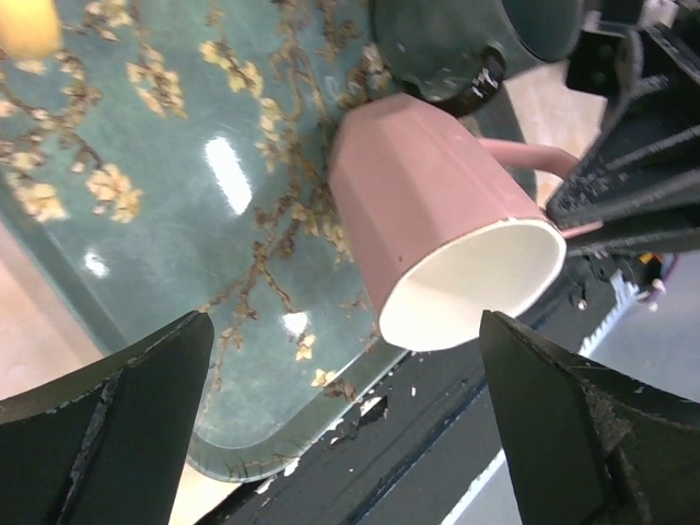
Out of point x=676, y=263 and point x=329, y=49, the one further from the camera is point x=676, y=263.
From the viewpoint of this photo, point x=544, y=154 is 9.0 inches away.
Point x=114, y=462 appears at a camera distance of 3.4 inches.
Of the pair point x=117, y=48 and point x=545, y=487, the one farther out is point x=117, y=48.
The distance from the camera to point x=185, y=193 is 8.9 inches.
